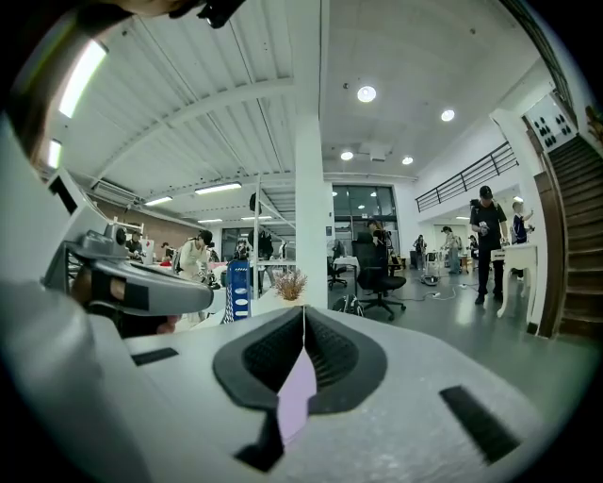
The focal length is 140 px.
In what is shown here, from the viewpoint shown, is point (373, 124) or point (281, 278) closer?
point (281, 278)

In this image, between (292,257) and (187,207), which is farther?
(187,207)

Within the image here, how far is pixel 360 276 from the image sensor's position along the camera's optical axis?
5.911ft

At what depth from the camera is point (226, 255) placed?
5.630m

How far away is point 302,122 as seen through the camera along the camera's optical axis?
133.2cm

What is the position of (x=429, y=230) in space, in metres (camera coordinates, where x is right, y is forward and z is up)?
(6.140, 5.579, 0.268)

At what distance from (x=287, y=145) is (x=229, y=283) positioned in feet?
7.862

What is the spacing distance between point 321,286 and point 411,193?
307.27 inches

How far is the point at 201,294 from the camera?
0.100 meters

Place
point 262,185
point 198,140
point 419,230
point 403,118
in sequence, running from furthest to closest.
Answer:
point 419,230 > point 403,118 > point 198,140 > point 262,185

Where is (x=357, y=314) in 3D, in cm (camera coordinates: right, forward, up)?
(44.7, 104.0, -64.6)

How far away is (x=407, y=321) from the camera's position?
1.263 metres

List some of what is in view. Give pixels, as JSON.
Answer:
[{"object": "lilac sheet", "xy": [297, 396]}]

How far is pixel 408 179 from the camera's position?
6220 millimetres

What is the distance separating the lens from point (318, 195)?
1197mm

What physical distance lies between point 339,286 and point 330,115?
5630 millimetres

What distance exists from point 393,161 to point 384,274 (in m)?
6.645

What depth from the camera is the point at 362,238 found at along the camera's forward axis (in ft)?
6.709
